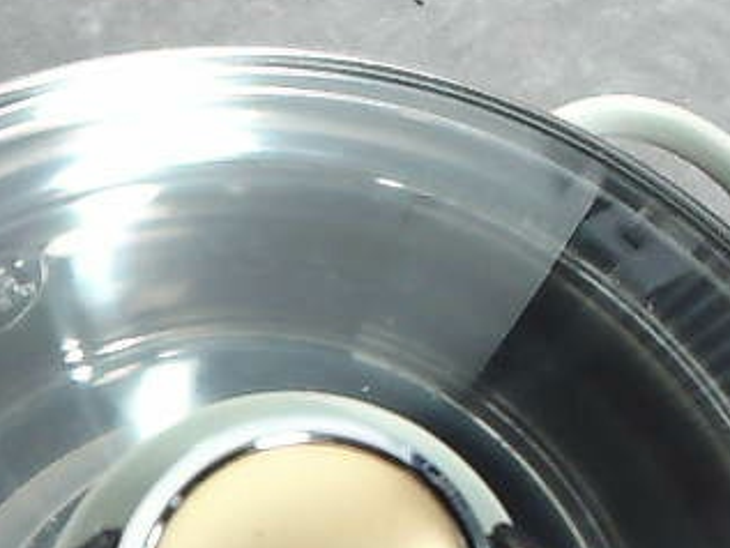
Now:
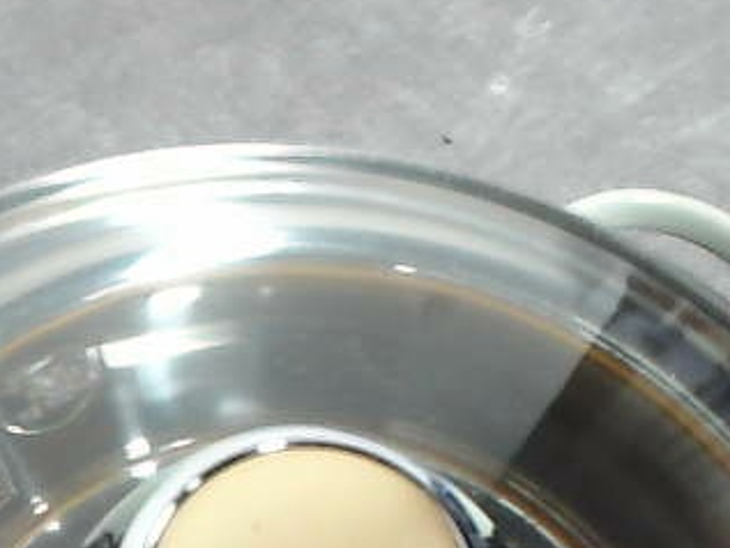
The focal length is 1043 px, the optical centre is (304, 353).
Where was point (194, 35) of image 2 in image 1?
out of view
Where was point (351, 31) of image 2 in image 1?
out of view
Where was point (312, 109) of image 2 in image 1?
out of view
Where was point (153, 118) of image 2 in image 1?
out of view
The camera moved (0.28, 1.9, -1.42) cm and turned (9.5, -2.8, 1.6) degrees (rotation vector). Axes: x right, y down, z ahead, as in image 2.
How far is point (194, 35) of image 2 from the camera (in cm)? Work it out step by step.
In image 1: out of view, so can't triangulate
Depth ≈ 45.5 cm
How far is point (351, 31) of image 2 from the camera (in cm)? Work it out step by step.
In image 1: out of view, so can't triangulate
Depth ≈ 46.0 cm
